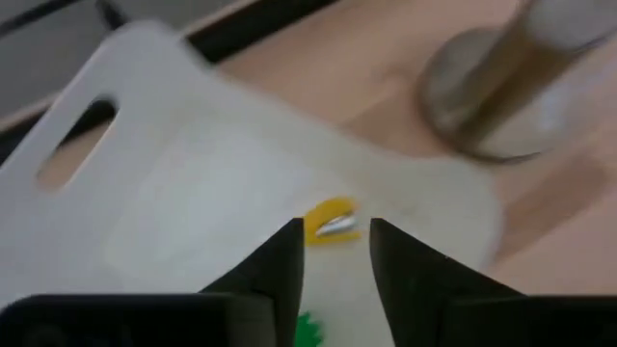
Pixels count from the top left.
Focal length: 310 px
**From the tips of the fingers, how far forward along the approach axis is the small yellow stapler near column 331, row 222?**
3.1 in.

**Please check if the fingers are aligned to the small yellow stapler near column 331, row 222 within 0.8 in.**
No.

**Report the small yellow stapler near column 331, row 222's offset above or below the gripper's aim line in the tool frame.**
1.5 in down.

